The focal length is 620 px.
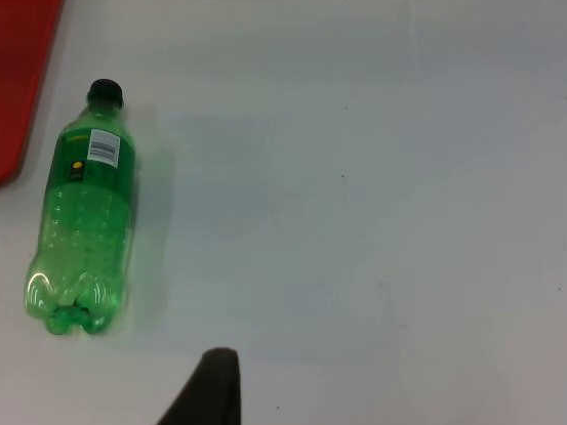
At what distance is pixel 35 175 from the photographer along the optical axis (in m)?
0.542

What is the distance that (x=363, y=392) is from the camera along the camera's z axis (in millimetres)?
409

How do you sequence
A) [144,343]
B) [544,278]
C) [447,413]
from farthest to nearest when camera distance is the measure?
[544,278] → [144,343] → [447,413]

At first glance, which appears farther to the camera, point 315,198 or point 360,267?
point 315,198

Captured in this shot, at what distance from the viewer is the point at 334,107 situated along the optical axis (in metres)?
0.593

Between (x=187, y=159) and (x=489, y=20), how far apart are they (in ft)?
1.186

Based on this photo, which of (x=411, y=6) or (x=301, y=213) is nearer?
(x=301, y=213)

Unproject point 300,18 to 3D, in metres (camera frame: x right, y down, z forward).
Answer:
(0.019, -0.212, 0.688)

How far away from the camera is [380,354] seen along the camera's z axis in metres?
0.426

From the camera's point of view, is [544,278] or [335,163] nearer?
[544,278]

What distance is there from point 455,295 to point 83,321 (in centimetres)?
26.2

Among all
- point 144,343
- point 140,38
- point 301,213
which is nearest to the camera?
point 144,343

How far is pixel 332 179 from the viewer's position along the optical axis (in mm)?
532

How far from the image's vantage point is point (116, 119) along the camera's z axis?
558 millimetres

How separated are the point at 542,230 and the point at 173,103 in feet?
1.134

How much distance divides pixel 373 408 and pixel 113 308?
0.608 feet

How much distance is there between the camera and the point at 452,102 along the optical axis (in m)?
0.592

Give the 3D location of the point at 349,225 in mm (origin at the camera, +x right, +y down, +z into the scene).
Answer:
(52, 11, 499)

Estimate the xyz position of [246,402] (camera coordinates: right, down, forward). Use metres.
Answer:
(-0.024, 0.124, 0.405)

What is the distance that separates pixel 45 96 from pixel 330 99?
0.278 m

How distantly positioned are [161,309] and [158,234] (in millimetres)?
71

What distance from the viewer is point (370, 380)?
414mm

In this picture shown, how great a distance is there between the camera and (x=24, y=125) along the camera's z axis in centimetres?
57.2
